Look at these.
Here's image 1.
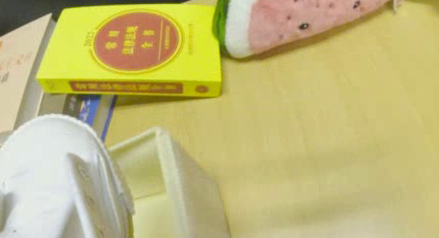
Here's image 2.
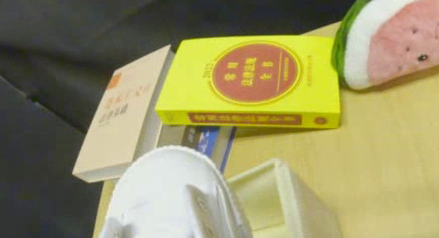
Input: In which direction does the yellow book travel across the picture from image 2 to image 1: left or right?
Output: left
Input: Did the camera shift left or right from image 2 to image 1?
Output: right
